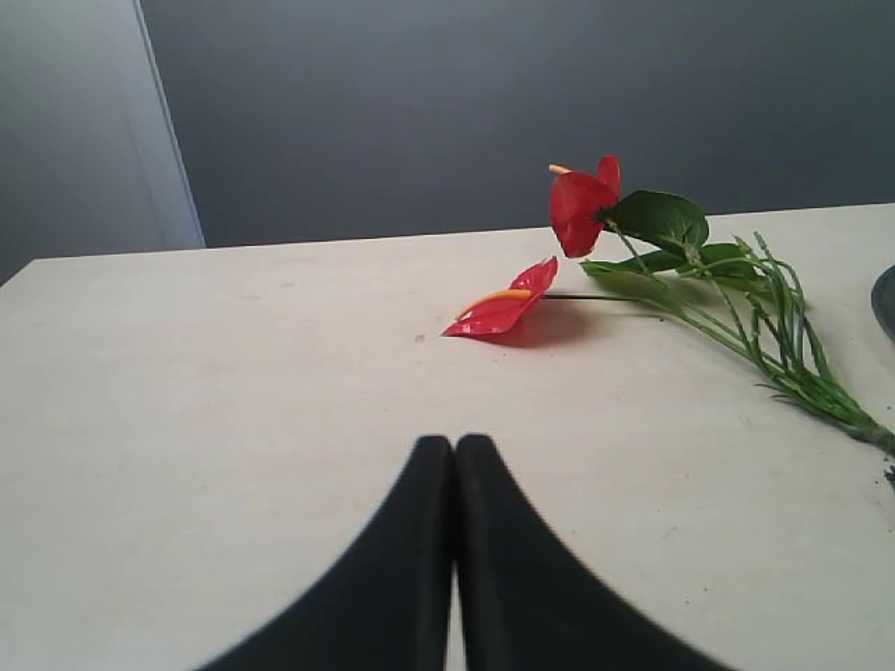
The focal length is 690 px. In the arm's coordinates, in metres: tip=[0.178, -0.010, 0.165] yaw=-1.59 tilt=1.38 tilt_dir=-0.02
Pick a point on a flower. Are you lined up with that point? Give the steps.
Flower: at (492, 315)
Going straight down, the gripper lands: below the image
Offset right in the image: about 0.030 m
Offset up in the image: about 0.362 m
Image right, in the arm's axes = (cos(yaw), sin(yaw)) = (cos(-1.59), sin(-1.59)) = (-0.019, -1.000)
Image up, in the arm's axes = (-sin(yaw), cos(yaw)) = (1.000, -0.019)
Move = offset right * image right + offset up * image up = 0.030 * (-0.019, -1.000) + 0.362 * (1.000, -0.019) = (0.361, -0.037) m
Goal = tip + move = (0.178, -0.010) + (0.361, -0.037) = (0.539, -0.047) m
Length of the move = sqrt(0.361^2 + (-0.037)^2) = 0.363 m
Lined up (within 0.02 m)? 0.363 >= 0.02, so no
